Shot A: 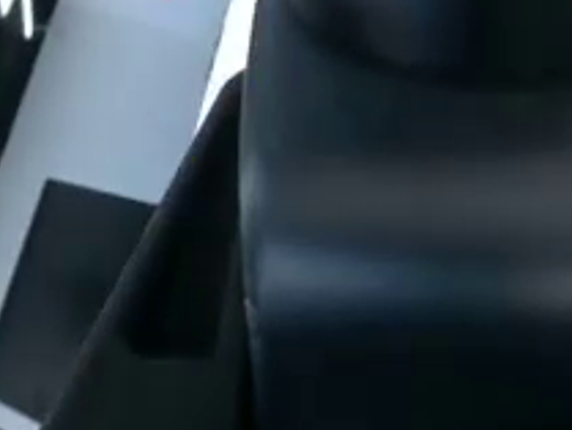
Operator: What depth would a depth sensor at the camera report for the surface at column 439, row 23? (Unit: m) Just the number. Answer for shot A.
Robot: 0.066
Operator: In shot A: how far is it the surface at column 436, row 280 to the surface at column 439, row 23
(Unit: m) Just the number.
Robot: 0.019
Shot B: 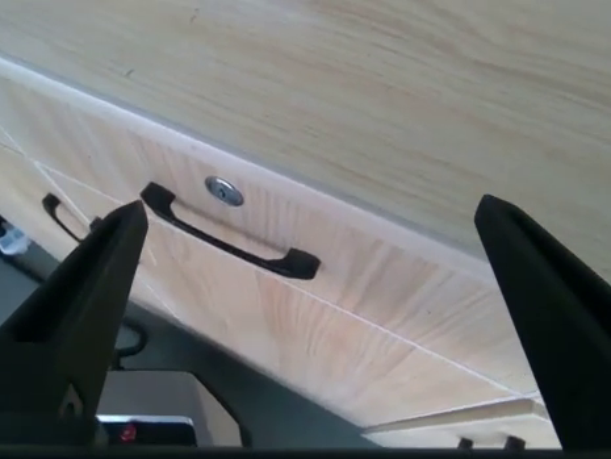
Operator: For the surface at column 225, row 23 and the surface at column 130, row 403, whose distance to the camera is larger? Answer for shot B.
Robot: surface at column 130, row 403
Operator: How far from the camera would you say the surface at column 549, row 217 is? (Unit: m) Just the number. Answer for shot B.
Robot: 0.210
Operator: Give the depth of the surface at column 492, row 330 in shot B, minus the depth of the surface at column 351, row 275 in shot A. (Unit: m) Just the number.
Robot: 0.173
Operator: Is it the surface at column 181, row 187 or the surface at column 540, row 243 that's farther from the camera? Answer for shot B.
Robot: surface at column 181, row 187
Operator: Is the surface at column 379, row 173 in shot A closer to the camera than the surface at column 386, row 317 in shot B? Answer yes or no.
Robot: Yes
